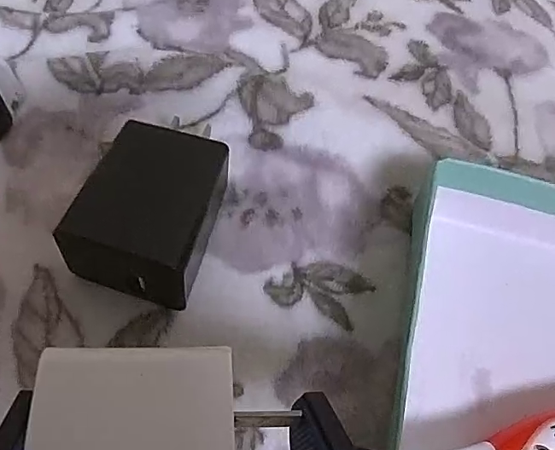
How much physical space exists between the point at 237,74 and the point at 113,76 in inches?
2.08

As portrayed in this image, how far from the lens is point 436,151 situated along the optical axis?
197 mm

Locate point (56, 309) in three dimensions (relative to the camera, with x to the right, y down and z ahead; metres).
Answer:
(-0.072, 0.028, 0.161)

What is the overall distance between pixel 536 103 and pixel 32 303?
23.6 centimetres

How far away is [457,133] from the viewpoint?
0.698ft

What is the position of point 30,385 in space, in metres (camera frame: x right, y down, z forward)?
(-0.077, 0.051, 0.147)

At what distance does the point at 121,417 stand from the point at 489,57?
238 mm

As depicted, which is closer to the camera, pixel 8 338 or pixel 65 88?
pixel 8 338

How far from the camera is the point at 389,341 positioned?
0.546 feet

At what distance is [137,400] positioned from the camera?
3.71 inches

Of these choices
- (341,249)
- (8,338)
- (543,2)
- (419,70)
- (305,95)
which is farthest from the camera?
(543,2)

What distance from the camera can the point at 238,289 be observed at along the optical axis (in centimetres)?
17.1

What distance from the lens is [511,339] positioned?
16.7 cm

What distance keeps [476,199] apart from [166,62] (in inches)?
5.26

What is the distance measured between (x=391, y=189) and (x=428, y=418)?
0.08 m

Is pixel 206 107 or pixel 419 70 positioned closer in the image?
pixel 206 107

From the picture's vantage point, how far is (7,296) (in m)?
0.16

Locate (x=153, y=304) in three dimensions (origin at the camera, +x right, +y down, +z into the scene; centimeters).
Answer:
(-4.0, 2.6, 16.5)

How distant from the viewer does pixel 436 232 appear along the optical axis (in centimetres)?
18.5

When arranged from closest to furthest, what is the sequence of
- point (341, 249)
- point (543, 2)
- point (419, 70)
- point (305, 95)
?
point (341, 249), point (305, 95), point (419, 70), point (543, 2)

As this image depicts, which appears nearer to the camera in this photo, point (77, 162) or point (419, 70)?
point (77, 162)

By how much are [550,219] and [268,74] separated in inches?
4.97

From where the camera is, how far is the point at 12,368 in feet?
0.49
